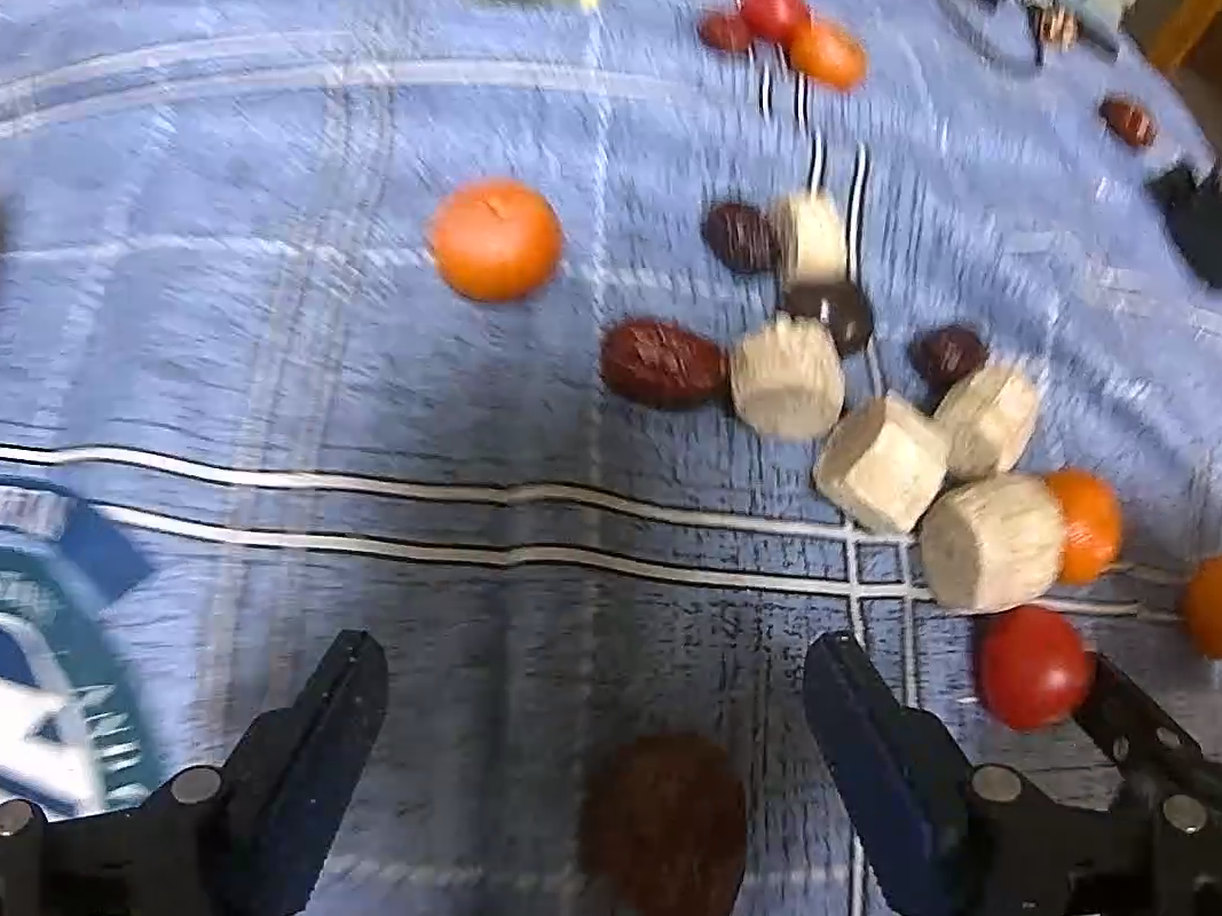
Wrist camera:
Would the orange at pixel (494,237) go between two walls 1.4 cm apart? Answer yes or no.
no
